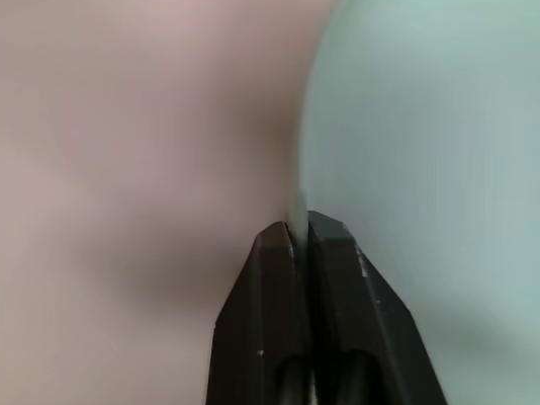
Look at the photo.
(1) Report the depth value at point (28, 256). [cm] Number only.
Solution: 11.4
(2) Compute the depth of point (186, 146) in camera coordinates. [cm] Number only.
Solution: 13.3
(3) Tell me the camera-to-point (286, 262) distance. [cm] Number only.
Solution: 7.2
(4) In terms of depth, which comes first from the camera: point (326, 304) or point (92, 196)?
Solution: point (326, 304)
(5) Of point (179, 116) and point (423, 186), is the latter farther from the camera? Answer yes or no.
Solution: no
